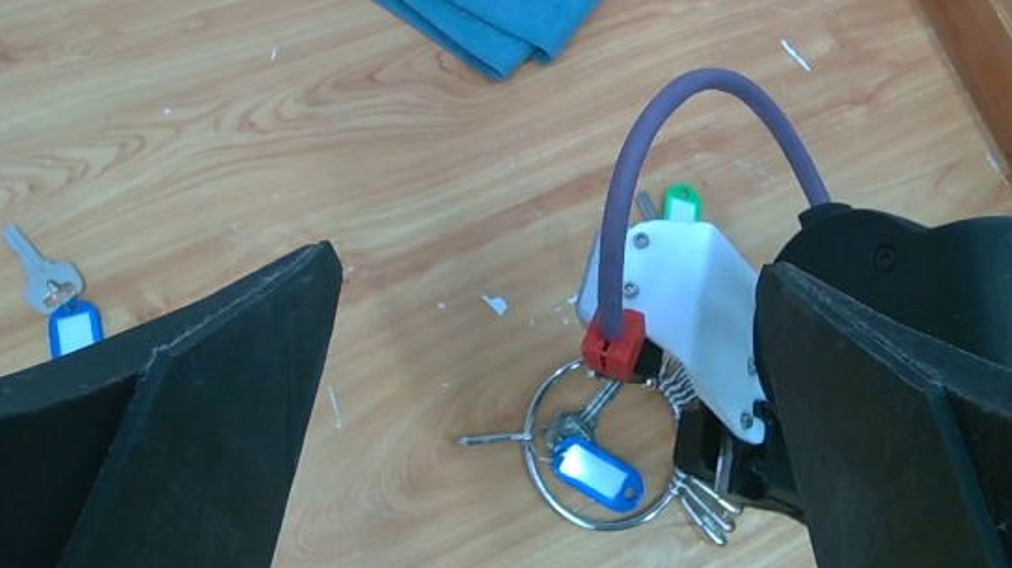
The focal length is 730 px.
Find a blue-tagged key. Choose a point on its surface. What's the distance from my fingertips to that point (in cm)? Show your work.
Where the fingertips would meet: pixel (542, 272), depth ≈ 14.9 cm
Blue-tagged key: pixel (599, 473), depth ≈ 35.2 cm
Ahead = object depth − fingertip depth = 35.2 − 14.9 = 20.3 cm
Right of the fingertips ≈ 2.6 cm
Down from the fingertips ≈ 12.3 cm
Straight-line distance = √(ahead² + right² + down²) = √(20.3² + 2.6² + 12.3²) = 23.9 cm
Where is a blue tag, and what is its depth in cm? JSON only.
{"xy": [77, 324], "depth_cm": 34.5}
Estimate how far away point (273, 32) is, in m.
0.422
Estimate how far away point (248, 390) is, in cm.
10.7
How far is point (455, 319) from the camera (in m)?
0.378
